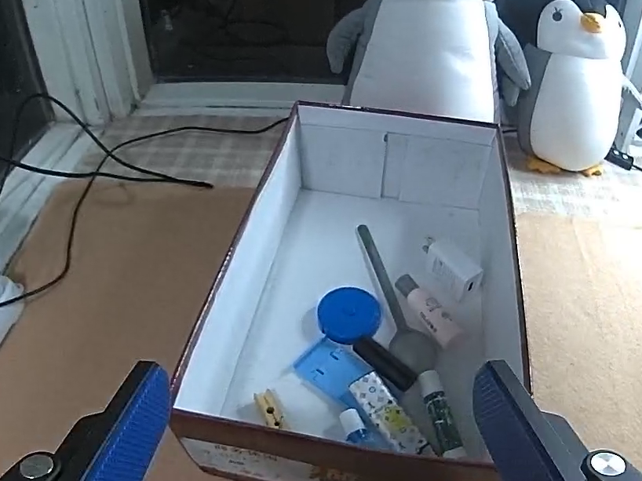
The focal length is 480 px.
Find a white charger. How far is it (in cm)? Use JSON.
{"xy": [454, 269], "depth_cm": 37.5}
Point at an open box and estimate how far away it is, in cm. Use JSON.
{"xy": [512, 258], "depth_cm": 29.7}
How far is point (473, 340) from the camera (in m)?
0.36
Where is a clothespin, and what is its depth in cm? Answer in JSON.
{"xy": [269, 409], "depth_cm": 31.7}
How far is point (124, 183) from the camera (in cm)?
51.2
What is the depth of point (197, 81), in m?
0.64
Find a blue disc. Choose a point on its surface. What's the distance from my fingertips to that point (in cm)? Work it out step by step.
Where the fingertips would meet: pixel (322, 363), depth ≈ 13.1 cm
Blue disc: pixel (348, 315), depth ≈ 36.9 cm
Ahead = object depth - fingertip depth = 36.9 - 13.1 = 23.8 cm
Right of the fingertips ≈ 2.0 cm
Down from the fingertips ≈ 2.4 cm
Straight-line distance = √(ahead² + right² + down²) = √(23.8² + 2.0² + 2.4²) = 24.0 cm
